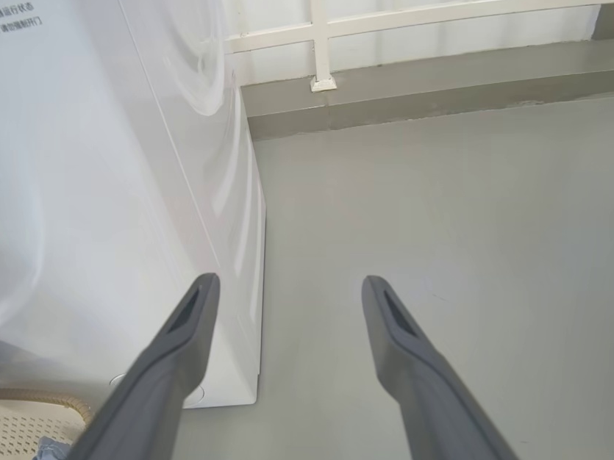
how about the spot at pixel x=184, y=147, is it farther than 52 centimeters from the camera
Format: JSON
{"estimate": false}

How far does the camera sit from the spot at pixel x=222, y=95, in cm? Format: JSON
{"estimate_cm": 42.8}

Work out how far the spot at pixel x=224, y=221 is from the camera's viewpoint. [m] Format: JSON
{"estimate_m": 0.379}

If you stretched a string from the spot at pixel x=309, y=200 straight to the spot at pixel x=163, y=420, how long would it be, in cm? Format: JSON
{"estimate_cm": 72.0}

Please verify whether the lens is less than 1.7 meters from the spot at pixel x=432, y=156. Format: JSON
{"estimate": true}

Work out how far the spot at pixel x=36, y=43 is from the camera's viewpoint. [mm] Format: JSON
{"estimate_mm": 157}

